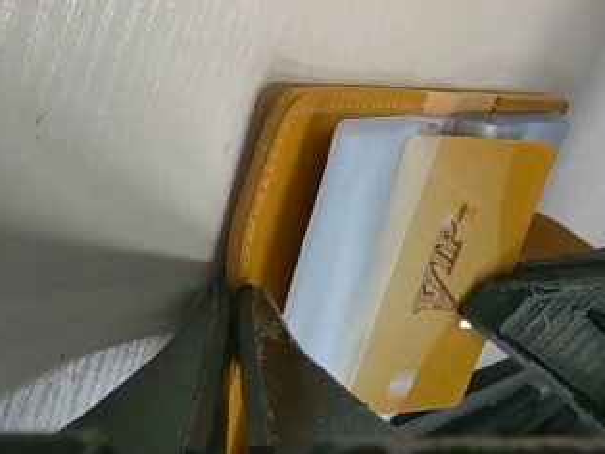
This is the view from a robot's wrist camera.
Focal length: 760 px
Is the camera closer to the surface at (246, 372) than to the surface at (308, 156)? Return a boolean. -> true
Can you tell me whether the surface at (35, 239) or the surface at (523, 218) is closer to the camera? -> the surface at (35, 239)
The surface at (504, 299) — depth? -> roughly 211 mm
Which of these two is further from the camera: the surface at (112, 276), the surface at (604, 229)? -> the surface at (604, 229)
